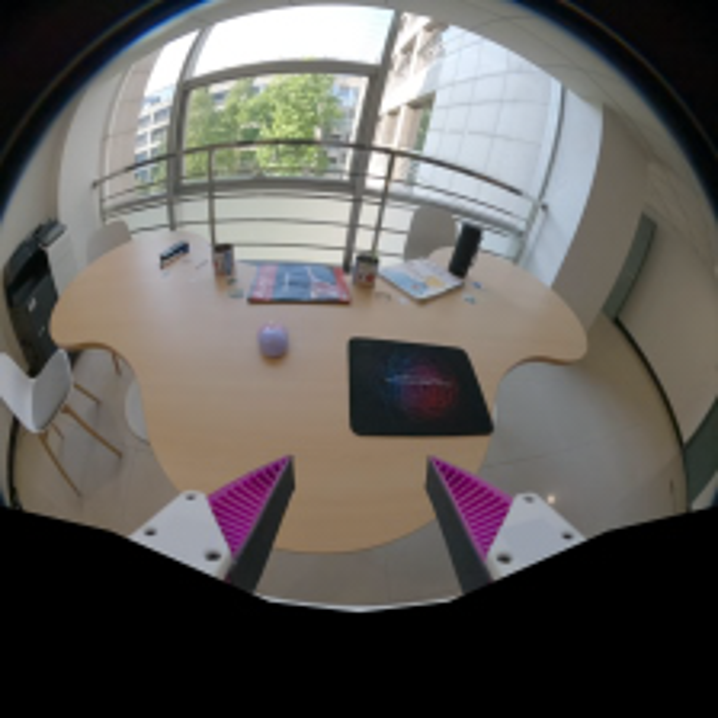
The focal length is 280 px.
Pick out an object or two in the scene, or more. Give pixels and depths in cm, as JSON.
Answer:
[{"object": "round wooden table", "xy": [193, 386], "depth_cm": 47.6}]

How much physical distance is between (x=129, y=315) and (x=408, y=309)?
0.806 meters

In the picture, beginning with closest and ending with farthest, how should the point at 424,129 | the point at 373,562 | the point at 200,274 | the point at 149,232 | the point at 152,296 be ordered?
the point at 152,296, the point at 200,274, the point at 373,562, the point at 424,129, the point at 149,232

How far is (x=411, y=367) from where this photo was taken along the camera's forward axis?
1.986ft

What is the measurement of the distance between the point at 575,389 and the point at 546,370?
0.338m

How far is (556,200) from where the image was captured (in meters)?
1.568

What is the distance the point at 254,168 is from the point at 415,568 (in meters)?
2.525

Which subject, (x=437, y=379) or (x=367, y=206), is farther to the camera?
(x=367, y=206)

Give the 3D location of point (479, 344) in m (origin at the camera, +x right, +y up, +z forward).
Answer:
(0.325, 0.037, 0.714)

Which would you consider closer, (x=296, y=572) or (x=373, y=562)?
(x=296, y=572)

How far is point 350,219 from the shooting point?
194.2 cm

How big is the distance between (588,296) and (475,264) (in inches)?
64.26

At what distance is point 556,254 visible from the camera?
1706mm

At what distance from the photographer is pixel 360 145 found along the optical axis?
4.913 ft

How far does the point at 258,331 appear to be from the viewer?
611mm

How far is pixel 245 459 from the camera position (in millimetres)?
399

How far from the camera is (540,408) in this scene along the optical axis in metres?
1.593

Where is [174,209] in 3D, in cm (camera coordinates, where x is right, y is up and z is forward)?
(-150.2, 120.4, 165.1)
